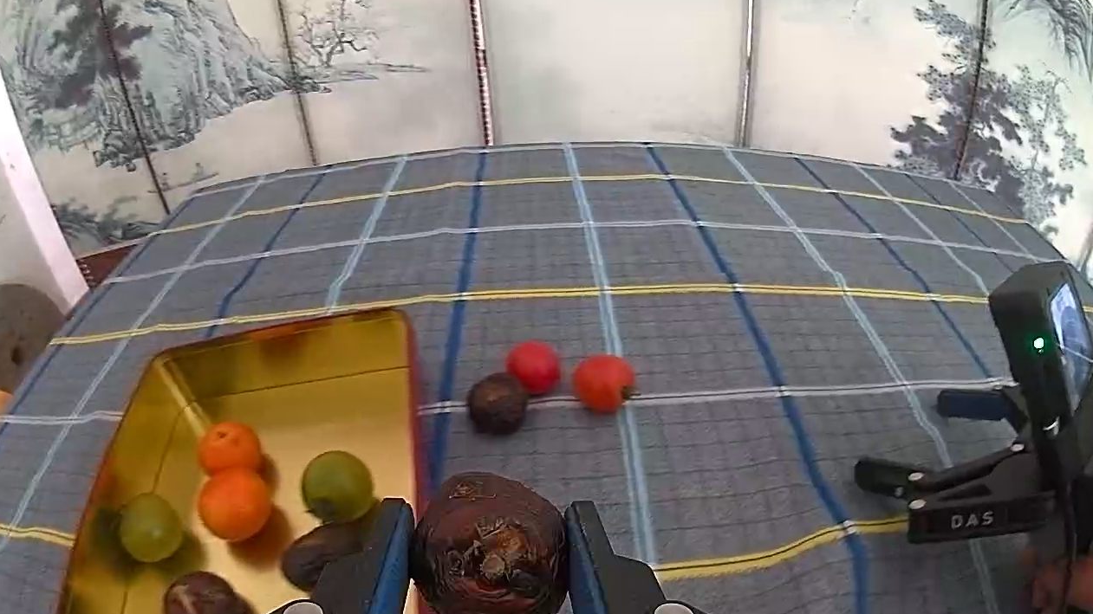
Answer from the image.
> Not the pixel distance, the real one: how far is the table at (744, 274) from the gold tin at (276, 387)?
About 36.2 cm.
> Now find how far the dark wrinkled fruit at (498, 402) is from the dark brown fruit at (490, 556).
About 18.3 cm.
> i need the depth for the painted folding screen at (570, 6)
About 75.2 cm.
